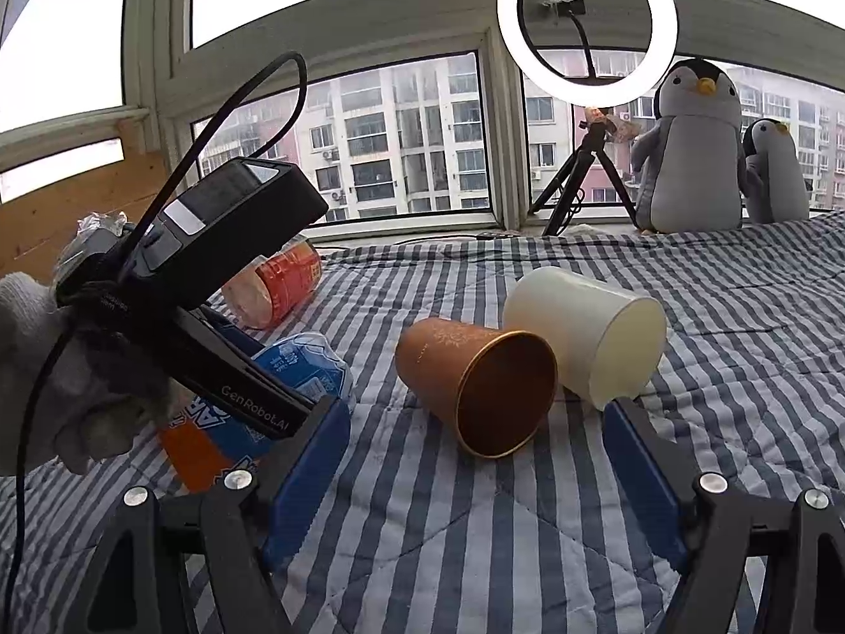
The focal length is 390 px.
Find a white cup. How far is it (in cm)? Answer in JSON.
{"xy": [601, 331], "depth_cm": 19.8}
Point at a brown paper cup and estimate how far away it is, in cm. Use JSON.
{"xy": [488, 383], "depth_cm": 23.8}
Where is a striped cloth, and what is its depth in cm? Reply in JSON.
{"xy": [502, 588], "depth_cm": 13.0}
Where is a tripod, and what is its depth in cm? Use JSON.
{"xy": [573, 170], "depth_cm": 51.2}
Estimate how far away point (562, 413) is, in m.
0.231
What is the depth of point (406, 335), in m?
0.245
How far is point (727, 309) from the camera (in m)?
0.311
